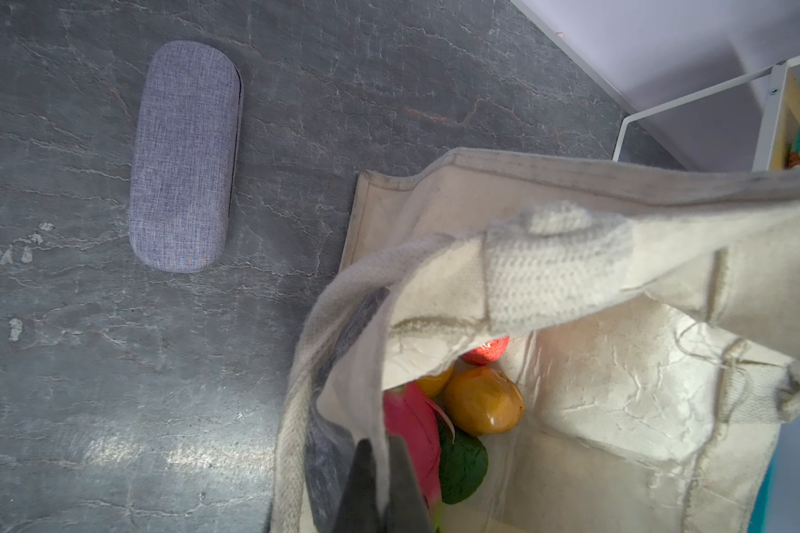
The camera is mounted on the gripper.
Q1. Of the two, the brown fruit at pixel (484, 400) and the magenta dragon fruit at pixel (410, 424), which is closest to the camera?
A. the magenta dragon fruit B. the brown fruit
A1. A. the magenta dragon fruit

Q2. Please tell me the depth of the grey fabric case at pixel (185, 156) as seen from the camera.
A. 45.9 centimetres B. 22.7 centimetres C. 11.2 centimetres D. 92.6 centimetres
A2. B. 22.7 centimetres

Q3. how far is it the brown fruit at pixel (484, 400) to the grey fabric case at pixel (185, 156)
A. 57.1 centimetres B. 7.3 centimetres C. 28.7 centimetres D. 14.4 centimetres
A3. C. 28.7 centimetres

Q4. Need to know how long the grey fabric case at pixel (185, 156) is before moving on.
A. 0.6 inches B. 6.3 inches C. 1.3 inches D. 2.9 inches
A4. B. 6.3 inches

